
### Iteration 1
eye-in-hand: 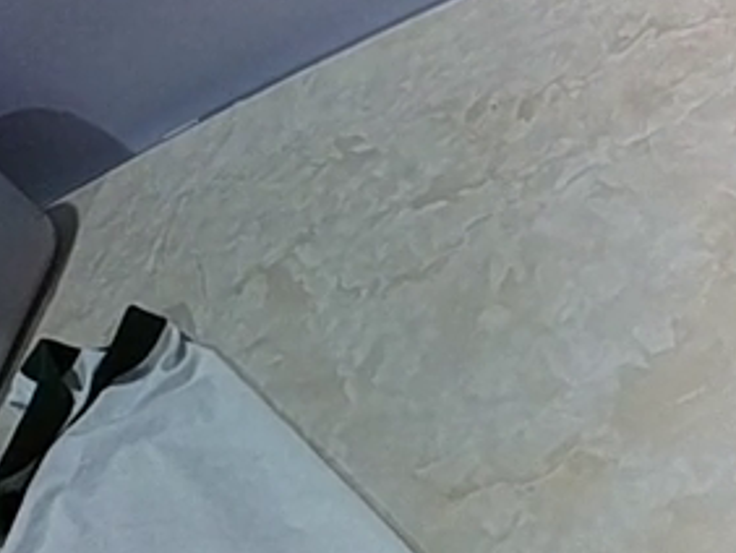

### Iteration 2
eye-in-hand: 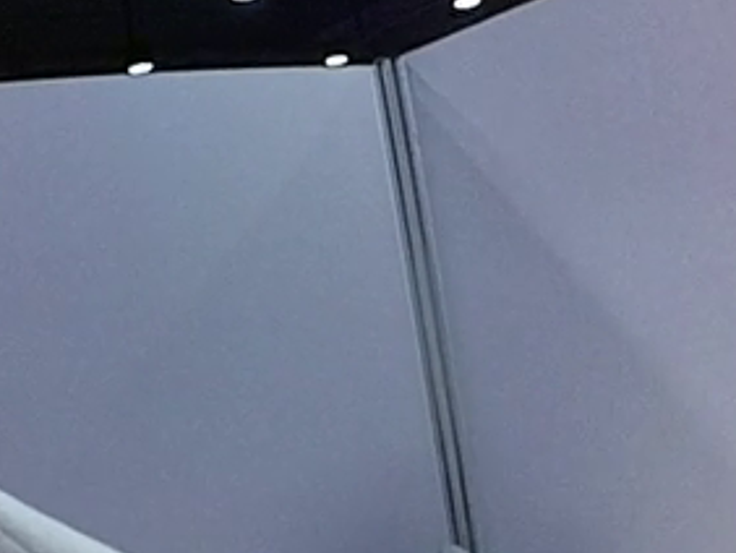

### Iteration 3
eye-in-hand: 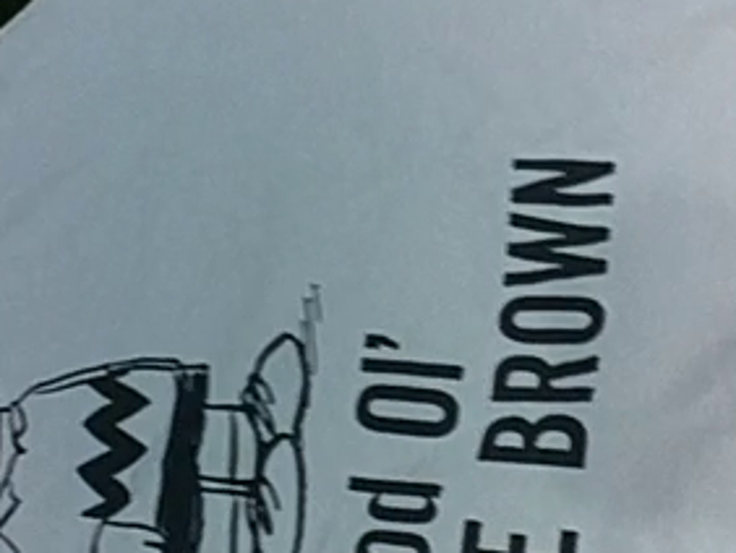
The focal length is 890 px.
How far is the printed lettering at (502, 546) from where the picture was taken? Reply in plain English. The range from the camera to the printed lettering at (502, 546) is 22.7 centimeters.
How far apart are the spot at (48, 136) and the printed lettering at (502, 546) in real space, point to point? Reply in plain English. The distance from the spot at (48, 136) to the printed lettering at (502, 546) is 22.9 centimeters.
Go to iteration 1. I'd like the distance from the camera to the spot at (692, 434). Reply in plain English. The distance between the lens and the spot at (692, 434) is 30.4 centimeters.
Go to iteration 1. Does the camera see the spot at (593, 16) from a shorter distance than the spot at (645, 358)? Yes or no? No
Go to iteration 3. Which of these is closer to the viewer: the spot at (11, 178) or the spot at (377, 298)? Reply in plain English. Of the spot at (11, 178) and the spot at (377, 298), the one in front from the camera's view is the spot at (377, 298).
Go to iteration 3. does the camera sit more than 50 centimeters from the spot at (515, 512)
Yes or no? No
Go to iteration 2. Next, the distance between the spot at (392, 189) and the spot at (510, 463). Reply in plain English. Straight-line distance, the spot at (392, 189) to the spot at (510, 463): 41.7 centimeters.
